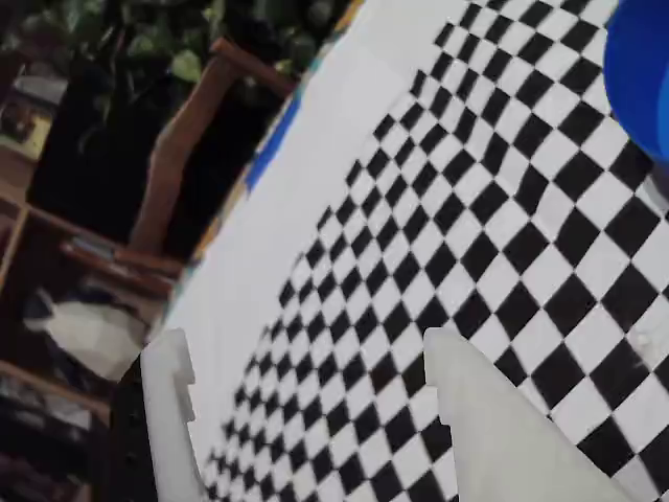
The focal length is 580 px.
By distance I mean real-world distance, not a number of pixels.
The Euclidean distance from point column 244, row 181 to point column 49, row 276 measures 1025 mm.
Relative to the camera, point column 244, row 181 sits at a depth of 636 mm.
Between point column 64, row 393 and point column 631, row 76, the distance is 1357 mm.
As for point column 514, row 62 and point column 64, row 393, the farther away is point column 64, row 393.
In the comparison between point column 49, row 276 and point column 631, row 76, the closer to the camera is point column 631, row 76.
